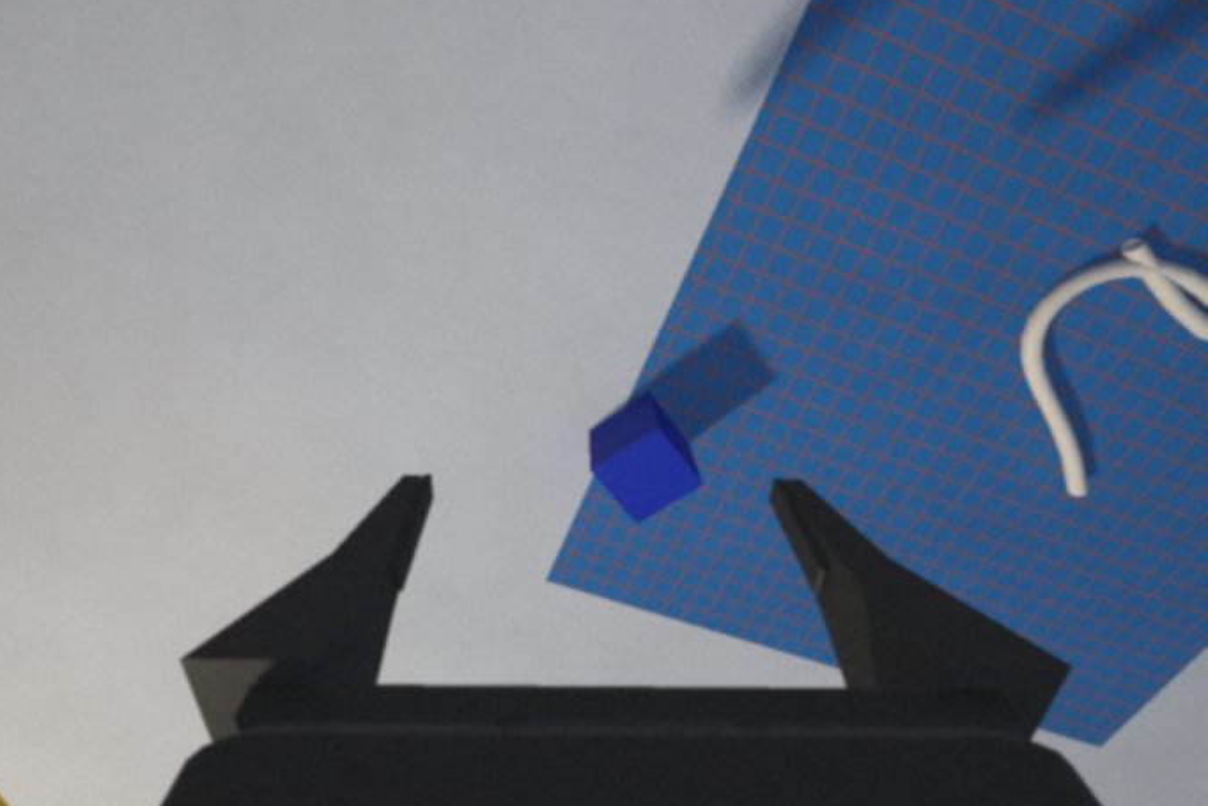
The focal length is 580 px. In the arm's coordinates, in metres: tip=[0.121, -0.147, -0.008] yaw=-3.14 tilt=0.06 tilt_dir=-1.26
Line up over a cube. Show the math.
Cube: pixel (642, 459)
Spot straight below the gripper: (594, 360)
Gap right in the image: about 0.017 m
Gap up in the image: about -0.026 m
Image right, in the arm's axes = (cos(yaw), sin(yaw)) = (cos(-3.14), sin(-3.14)) = (-1.000, -0.002)
Image up, in the arm's axes = (-sin(yaw), cos(yaw)) = (0.002, -1.000)
Move = gap right * image right + gap up * image up = 0.017 * (-1.000, -0.002) + (-0.026) * (0.002, -1.000) = (-0.017, 0.026) m
New position = tip + move = (0.121, -0.147) + (-0.017, 0.026) = (0.104, -0.121) m
Length of the move = sqrt((-0.017)^2 + 0.026^2) = 0.031 m
Lined up before the move (within 0.02 m)? 0.031 >= 0.02, so no
